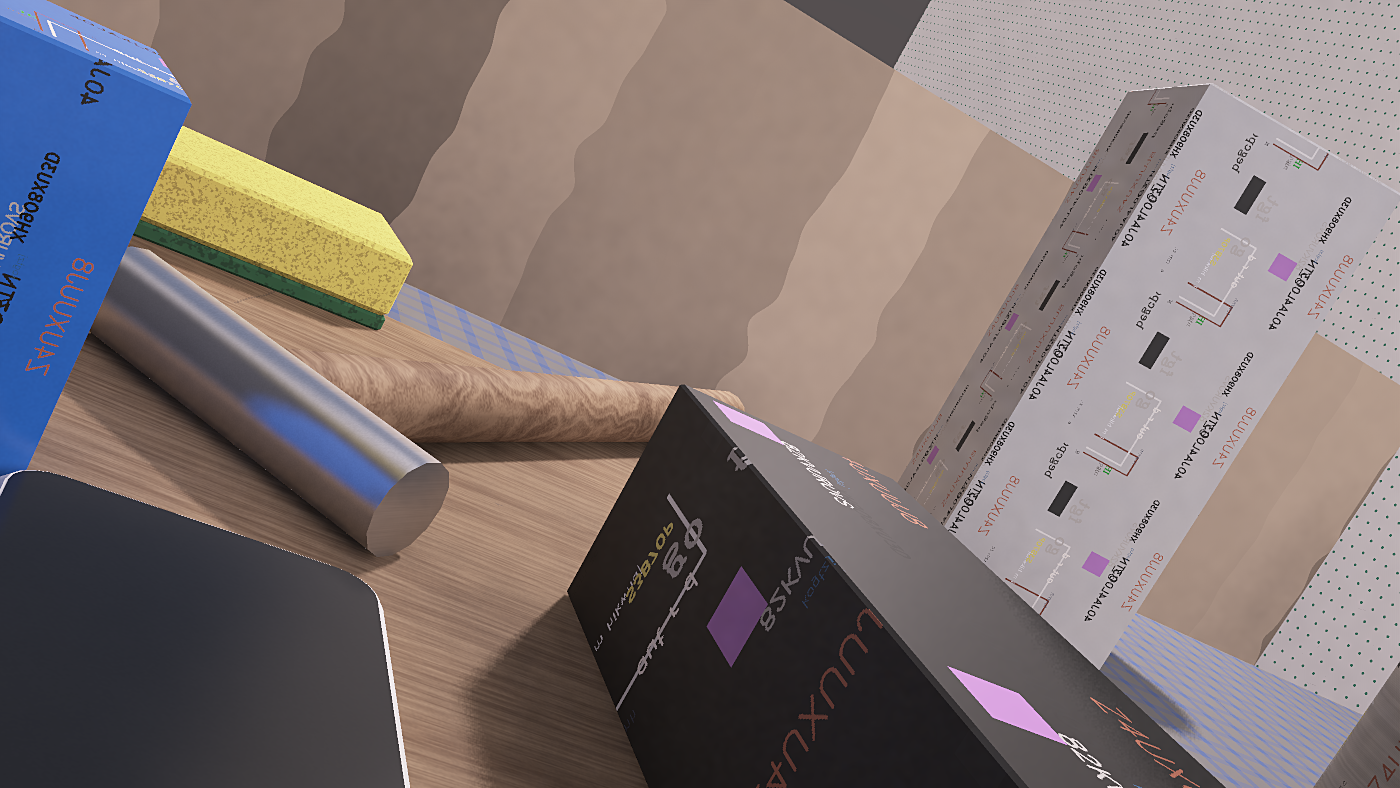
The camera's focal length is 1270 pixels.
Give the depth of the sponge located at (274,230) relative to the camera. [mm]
461 mm
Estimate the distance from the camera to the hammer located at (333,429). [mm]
301 mm
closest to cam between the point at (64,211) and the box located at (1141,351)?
the point at (64,211)
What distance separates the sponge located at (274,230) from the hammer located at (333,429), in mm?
187 mm
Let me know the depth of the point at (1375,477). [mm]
1128 mm
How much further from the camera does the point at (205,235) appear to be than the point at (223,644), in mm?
234 mm
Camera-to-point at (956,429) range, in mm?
449 mm
